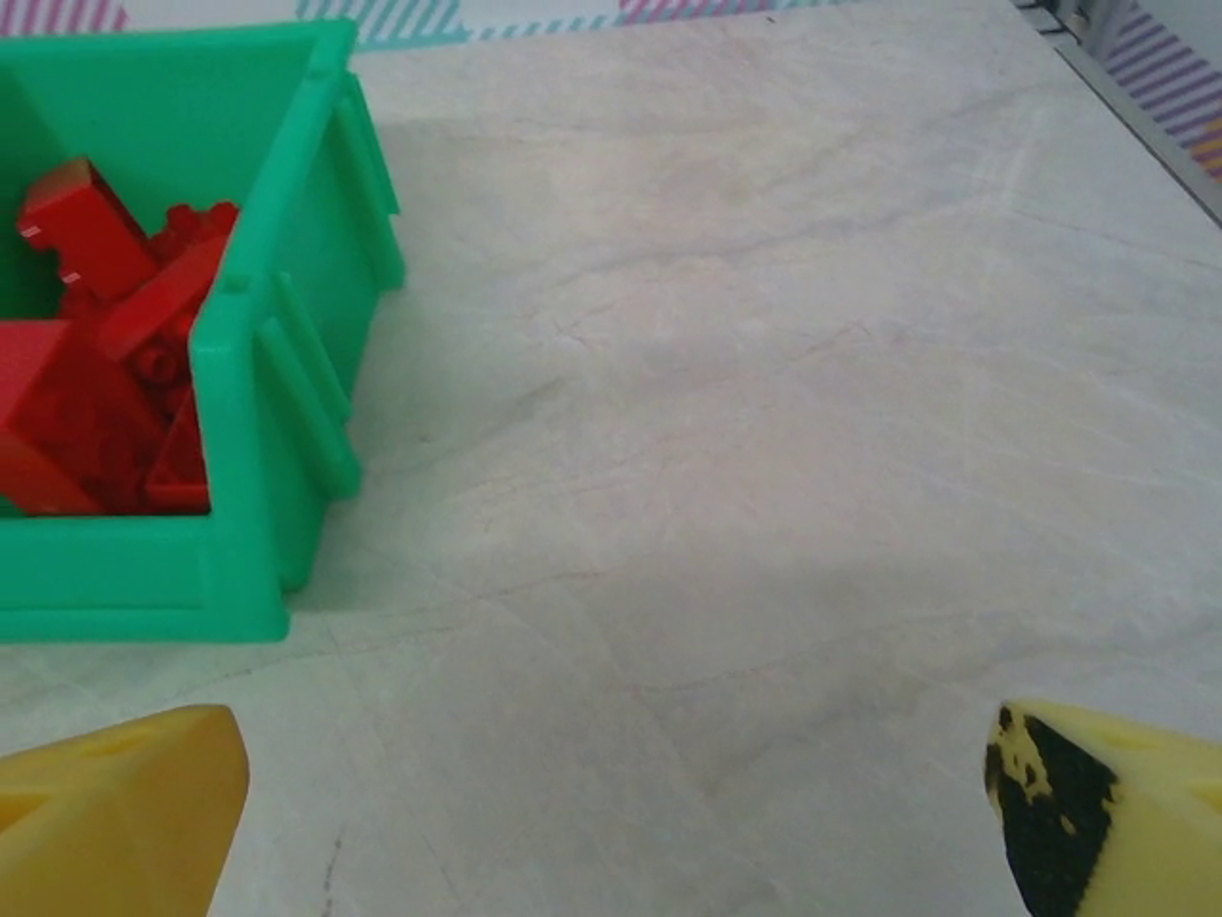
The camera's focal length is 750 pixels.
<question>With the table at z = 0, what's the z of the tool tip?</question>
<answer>8.2 cm</answer>
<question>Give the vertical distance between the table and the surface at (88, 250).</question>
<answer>4.2 cm</answer>
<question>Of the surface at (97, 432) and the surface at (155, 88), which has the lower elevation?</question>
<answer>the surface at (97, 432)</answer>
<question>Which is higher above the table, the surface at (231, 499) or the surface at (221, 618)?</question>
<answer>the surface at (231, 499)</answer>
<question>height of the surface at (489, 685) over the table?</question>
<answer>0.0 cm</answer>
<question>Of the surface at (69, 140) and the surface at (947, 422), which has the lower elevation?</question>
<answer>the surface at (947, 422)</answer>
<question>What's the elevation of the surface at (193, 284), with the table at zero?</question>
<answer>3.5 cm</answer>
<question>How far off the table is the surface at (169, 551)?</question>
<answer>4.1 cm</answer>
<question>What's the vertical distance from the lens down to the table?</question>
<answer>17.7 cm</answer>
